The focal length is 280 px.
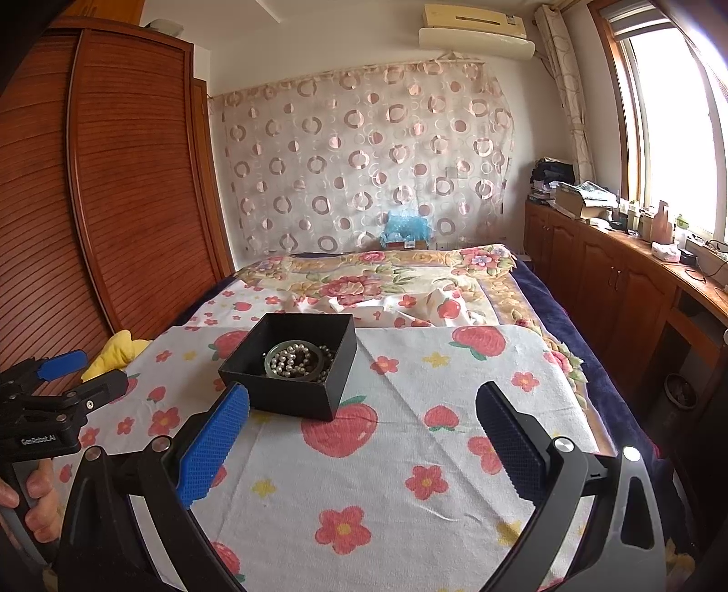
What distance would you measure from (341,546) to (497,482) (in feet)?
0.456

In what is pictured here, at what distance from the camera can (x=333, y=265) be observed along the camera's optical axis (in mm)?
1439

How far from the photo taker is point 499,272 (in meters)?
1.178

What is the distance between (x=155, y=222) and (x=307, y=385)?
1096 millimetres

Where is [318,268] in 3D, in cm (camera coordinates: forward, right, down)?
(142.1, -22.3, -19.8)

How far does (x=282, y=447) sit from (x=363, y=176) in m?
2.009

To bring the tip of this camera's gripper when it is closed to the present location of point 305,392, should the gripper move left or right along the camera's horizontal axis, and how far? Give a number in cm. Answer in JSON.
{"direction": "left", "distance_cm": 5.6}

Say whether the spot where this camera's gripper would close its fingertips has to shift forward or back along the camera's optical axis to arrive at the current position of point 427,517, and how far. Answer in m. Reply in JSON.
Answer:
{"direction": "forward", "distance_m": 0.043}

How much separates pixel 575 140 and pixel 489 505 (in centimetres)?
217.4

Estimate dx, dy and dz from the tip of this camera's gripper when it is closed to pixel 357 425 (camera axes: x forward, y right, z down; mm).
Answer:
(138, -6, 83)

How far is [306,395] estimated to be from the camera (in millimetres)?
259

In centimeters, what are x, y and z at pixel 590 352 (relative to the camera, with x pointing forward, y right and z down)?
(65.7, 71.6, 14.0)

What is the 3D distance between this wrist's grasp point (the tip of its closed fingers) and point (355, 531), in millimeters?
144

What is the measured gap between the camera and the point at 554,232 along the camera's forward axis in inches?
58.68

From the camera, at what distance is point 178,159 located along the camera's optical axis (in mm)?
954

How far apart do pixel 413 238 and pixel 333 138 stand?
968mm

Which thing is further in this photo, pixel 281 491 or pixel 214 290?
pixel 214 290

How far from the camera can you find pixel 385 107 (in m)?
1.644

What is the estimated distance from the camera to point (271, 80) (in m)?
1.566

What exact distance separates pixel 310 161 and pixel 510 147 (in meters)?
1.523

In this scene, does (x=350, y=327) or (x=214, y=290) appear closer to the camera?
(x=350, y=327)

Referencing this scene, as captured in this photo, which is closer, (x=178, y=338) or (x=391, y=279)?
(x=178, y=338)

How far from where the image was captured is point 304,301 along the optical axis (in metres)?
1.071

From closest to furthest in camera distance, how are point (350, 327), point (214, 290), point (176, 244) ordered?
point (350, 327) → point (176, 244) → point (214, 290)

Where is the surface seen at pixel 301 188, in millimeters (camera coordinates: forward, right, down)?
(1991, -465, -917)

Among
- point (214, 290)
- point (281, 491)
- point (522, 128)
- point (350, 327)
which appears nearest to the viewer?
point (281, 491)

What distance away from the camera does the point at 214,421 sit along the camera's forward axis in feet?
0.259
